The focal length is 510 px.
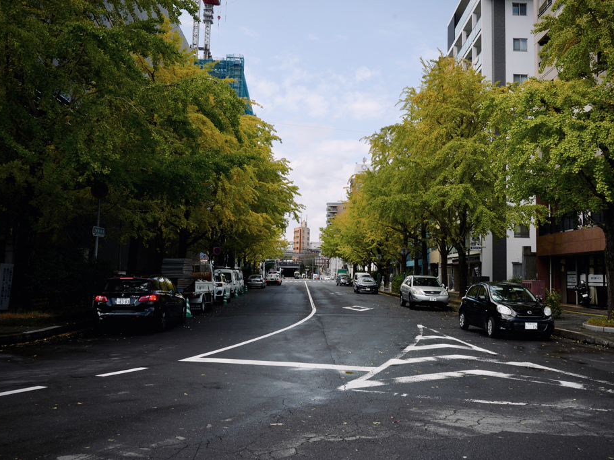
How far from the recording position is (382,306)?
2603 cm

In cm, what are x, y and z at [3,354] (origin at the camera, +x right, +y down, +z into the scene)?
(-588, 241, 995)

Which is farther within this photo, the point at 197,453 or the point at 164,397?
the point at 164,397

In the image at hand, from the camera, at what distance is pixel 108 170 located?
42.1 feet

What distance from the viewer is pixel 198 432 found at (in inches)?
199

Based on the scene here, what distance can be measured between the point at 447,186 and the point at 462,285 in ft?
20.2

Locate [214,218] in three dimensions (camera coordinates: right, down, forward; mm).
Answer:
(-4417, -547, 24486)

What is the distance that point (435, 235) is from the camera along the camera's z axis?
31548 mm

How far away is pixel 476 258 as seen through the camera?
4691 centimetres

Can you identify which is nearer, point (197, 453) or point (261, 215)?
point (197, 453)

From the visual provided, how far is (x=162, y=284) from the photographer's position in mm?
15209

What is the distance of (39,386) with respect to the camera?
23.1 feet

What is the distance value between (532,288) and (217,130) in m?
13.7

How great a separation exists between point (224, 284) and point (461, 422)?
74.5 feet

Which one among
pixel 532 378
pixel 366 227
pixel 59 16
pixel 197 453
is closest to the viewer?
pixel 197 453

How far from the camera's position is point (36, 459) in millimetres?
4293

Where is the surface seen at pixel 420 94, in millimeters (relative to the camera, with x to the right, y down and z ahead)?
(5764, -6896, 25907)

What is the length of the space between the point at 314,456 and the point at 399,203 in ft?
68.2

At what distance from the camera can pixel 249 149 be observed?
2269cm

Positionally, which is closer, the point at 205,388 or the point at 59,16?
the point at 205,388

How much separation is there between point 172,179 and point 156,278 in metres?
3.19

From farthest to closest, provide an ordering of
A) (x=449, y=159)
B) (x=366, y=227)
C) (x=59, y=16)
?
(x=366, y=227), (x=449, y=159), (x=59, y=16)

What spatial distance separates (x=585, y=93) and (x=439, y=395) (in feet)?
38.7
